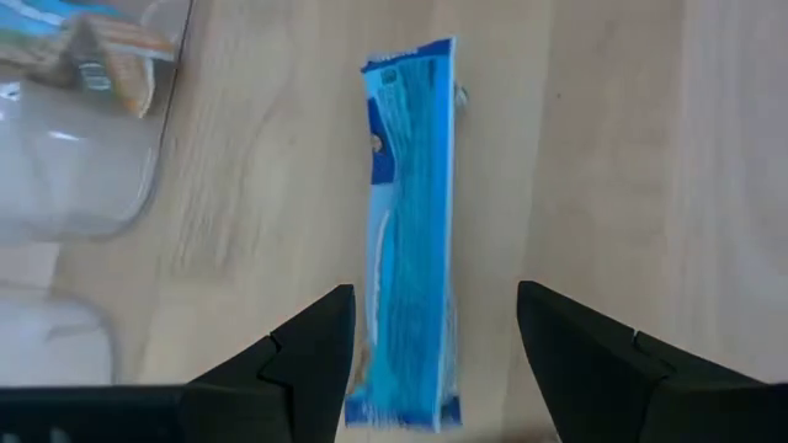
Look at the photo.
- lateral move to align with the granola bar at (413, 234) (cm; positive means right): -0.5
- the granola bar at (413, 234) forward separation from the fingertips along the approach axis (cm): 2.8
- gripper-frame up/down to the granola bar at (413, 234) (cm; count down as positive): -0.7
